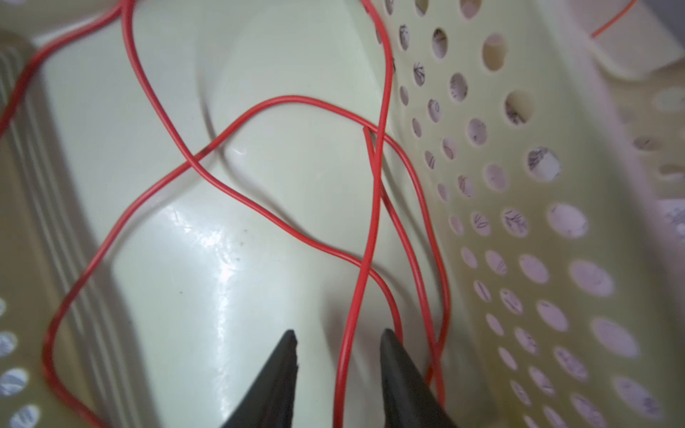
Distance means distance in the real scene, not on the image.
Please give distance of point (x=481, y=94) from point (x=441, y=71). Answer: 0.7 inches.
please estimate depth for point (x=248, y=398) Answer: 2.5 inches.
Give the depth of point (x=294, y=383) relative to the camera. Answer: 3.5 inches.
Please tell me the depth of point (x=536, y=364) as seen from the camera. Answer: 3.6 inches.
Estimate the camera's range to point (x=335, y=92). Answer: 5.0 inches.
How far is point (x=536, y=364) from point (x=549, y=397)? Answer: 0.5 inches.
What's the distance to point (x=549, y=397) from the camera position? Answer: 3.6 inches.
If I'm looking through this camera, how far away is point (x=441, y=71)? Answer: 3.3 inches.
